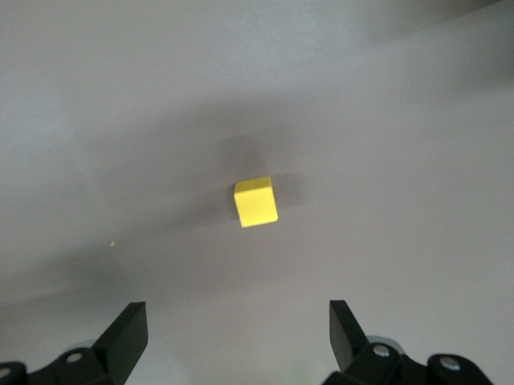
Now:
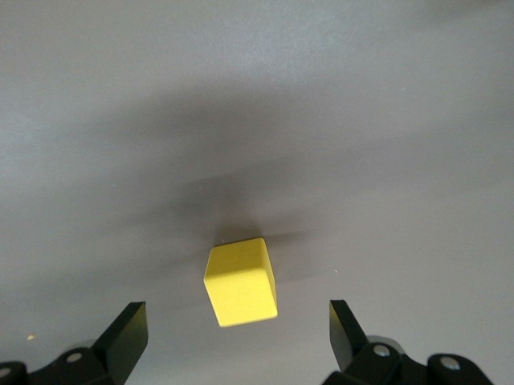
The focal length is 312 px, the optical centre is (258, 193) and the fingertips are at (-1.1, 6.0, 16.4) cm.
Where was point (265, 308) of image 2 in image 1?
[270, 214]
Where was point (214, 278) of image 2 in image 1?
[240, 193]
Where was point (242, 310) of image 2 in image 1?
[256, 216]
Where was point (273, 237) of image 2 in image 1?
[276, 176]
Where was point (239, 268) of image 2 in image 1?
[255, 188]
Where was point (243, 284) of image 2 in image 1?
[258, 197]
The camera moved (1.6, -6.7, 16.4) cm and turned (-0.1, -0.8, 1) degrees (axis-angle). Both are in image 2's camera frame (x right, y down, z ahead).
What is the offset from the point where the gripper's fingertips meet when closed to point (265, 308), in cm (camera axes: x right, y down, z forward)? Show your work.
In image 1: (270, 214)
Lens distortion: small
Corrected for the turn = (270, 214) rotated by (0.1, 0.8, -1) degrees = (275, 213)
Disparity in y = 213 - 308 = -95 px
Pixels from centre = 213 - 193 = 20 px
Depth = (focal length * move down - pixels from centre * move ahead) / disparity = (312 * (-6.7) - 20 * 16.4) / (-95) = (-2090.4 - 328) / (-95) = -2418.4 / (-95) = 25.5 cm
Right of the camera = (x - centre x) * depth / focal length = (265 - 258) * 25.5 / 312 = 0.6 cm
Down from the camera = (y - centre y) * depth / focal length = (308 - 193) * 25.5 / 312 = 9.4 cm
Offset = (right, down, depth) - fingertips = (0.6, 9.4, 25.5) - (-1.1, 6.0, 16.4) = (1.7, 3.4, 9.1) cm
Would closing now pinch that exact spot? no
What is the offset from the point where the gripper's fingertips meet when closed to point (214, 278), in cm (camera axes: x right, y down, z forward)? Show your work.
In image 1: (240, 193)
Lens distortion: small
Corrected for the turn = (240, 193) rotated by (0.1, 0.8, -1) degrees = (244, 193)
Disparity in y = 193 - 278 = -85 px
Pixels from centre = 193 - 193 = 0 px
Depth = (focal length * move down - pixels from centre * move ahead) / disparity = (312 * (-6.7) - 0 * 16.4) / (-85) = (-2090.4 - 0) / (-85) = -2090.4 / (-85) = 24.6 cm
Right of the camera = (x - centre x) * depth / focal length = (214 - 258) * 24.6 / 312 = -3.5 cm
Down from the camera = (y - centre y) * depth / focal length = (278 - 193) * 24.6 / 312 = 6.7 cm
Offset = (right, down, depth) - fingertips = (-3.5, 6.7, 24.6) - (-1.1, 6.0, 16.4) = (-2.4, 0.7, 8.2) cm
Would closing now pinch that exact spot? no
